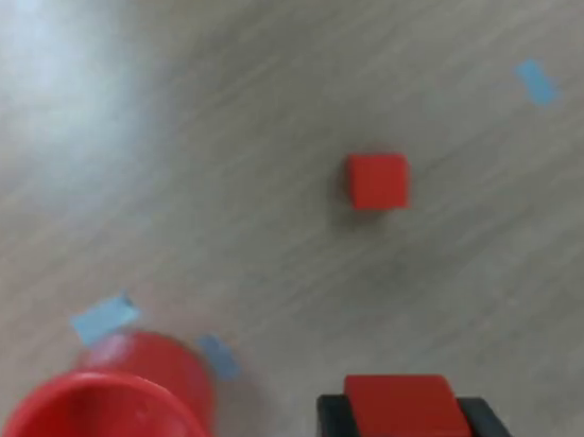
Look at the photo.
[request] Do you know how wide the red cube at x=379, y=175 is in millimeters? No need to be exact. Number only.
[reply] 27
